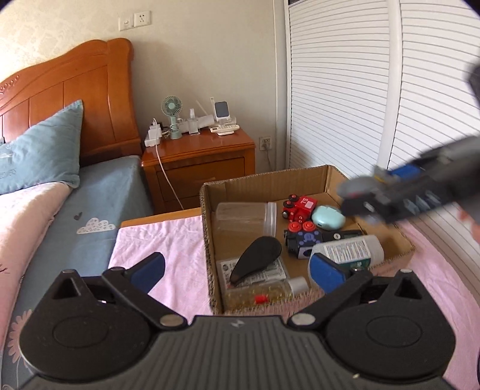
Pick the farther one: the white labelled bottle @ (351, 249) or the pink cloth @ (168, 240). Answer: pink cloth
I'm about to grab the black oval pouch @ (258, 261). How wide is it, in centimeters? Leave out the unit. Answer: 3.5
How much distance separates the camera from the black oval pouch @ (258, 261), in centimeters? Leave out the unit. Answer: 27.6
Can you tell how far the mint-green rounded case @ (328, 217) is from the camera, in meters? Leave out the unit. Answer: 0.336
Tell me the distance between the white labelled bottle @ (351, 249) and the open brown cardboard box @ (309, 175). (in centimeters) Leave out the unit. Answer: 21.5
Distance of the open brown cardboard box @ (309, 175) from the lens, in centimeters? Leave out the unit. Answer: 41.5
